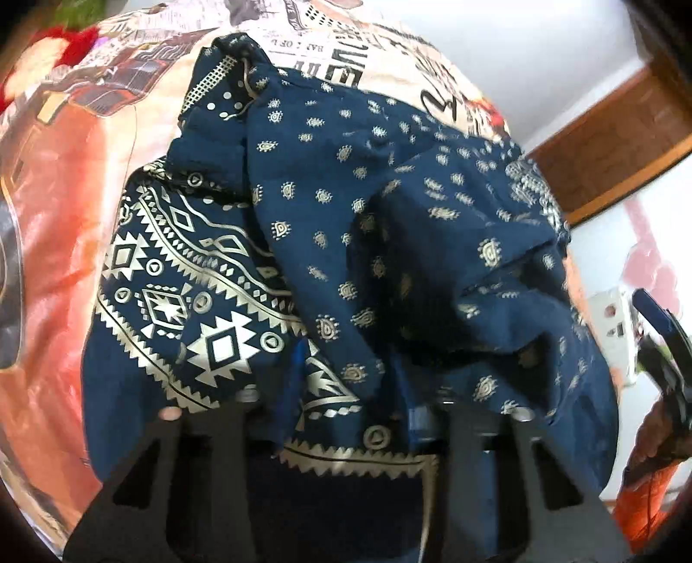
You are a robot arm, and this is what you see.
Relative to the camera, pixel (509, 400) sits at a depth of 86 millimetres.
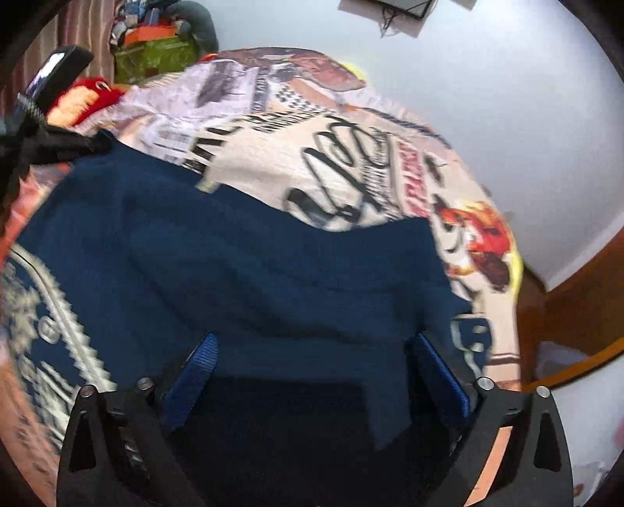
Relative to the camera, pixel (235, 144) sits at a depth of 197 millimetres.
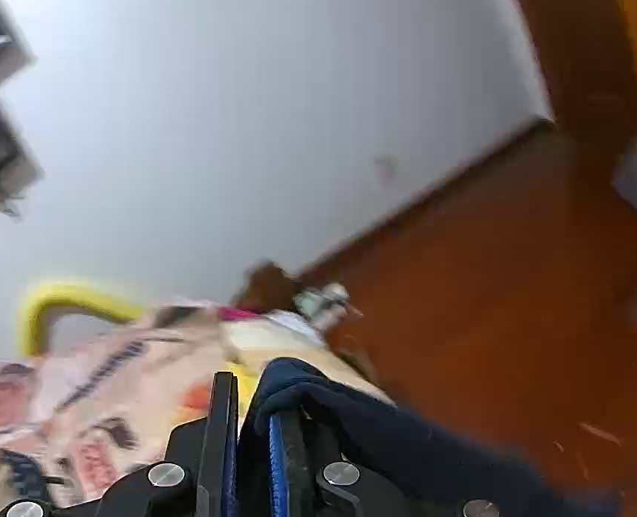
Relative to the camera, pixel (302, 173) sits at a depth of 1563 millimetres.
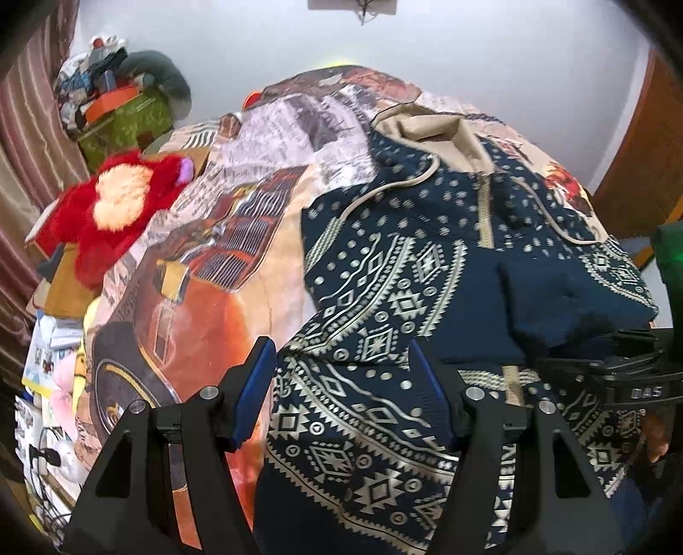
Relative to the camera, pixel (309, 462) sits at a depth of 171 millimetres.
